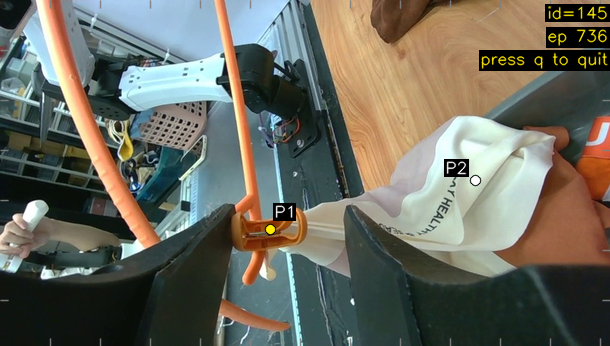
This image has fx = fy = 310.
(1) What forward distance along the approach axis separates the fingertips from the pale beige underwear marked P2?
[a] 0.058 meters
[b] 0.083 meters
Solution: [a] 0.058 meters
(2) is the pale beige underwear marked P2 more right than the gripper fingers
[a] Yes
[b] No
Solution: [a] Yes
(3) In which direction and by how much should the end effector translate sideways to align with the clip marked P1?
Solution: left by 0.008 meters
